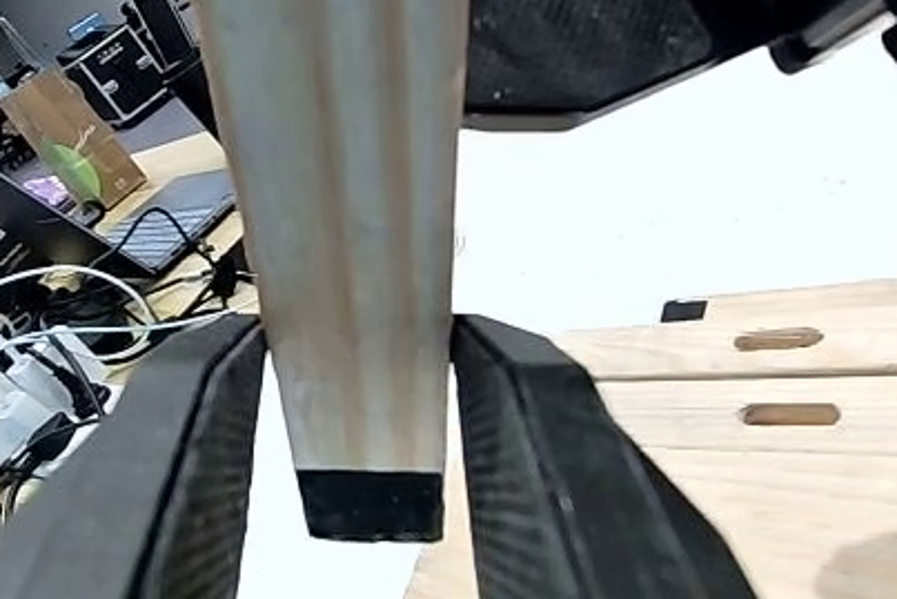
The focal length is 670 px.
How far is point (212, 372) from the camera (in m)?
0.080
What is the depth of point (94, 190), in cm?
135.6
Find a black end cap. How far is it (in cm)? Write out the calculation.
Location: (352, 506)
Opposite edges: (303, 506), (441, 506)
Apparent span = 441 - 303 = 138 px
Actual span ≈ 2.5 cm
Distance = focal length × actual span / apparent span = 670 × 2.5 / 138 = 12.1 cm
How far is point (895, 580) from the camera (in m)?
0.188
